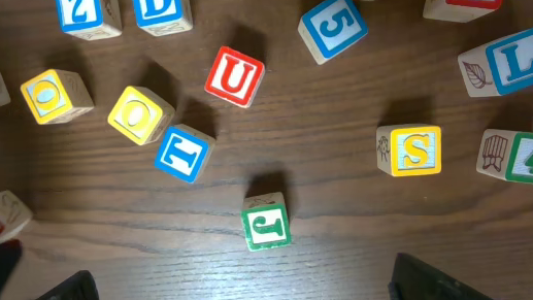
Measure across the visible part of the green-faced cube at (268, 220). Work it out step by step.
Actual span ≈ 2.9 cm
Endpoints: (244, 226), (286, 217)
Span in pixels = √((286 − 244)² + (226 − 217)²) = 43 px
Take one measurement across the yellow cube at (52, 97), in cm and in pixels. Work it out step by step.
Actual span ≈ 4.0 cm
Endpoints: (30, 109), (82, 83)
Span in pixels = √((82 − 30)² + (109 − 83)²) = 58 px
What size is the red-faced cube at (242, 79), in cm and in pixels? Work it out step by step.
Actual span ≈ 3.1 cm
Endpoints: (213, 67), (258, 87)
Span in pixels = √((258 − 213)² + (87 − 67)²) = 49 px
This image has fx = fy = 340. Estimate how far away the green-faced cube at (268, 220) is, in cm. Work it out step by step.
Depth = focal length × actual span ÷ span in pixels = 340 × 2.9 ÷ 43 = 22.9 cm
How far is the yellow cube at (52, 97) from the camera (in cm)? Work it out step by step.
Depth = focal length × actual span ÷ span in pixels = 340 × 4.0 ÷ 58 = 23.4 cm
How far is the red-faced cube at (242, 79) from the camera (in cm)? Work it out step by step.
Depth = focal length × actual span ÷ span in pixels = 340 × 3.1 ÷ 49 = 21.5 cm
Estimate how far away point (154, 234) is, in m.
0.269
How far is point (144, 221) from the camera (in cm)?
26.8
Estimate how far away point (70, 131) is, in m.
0.261
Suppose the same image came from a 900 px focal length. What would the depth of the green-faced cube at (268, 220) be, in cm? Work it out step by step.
Depth = focal length × actual span ÷ span in pixels = 900 × 2.9 ÷ 43 = 60.7 cm
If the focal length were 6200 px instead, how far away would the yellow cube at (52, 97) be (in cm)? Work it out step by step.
Depth = focal length × actual span ÷ span in pixels = 6200 × 4.0 ÷ 58 = 427.6 cm
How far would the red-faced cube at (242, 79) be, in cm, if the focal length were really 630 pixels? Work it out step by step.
Depth = focal length × actual span ÷ span in pixels = 630 × 3.1 ÷ 49 = 39.9 cm
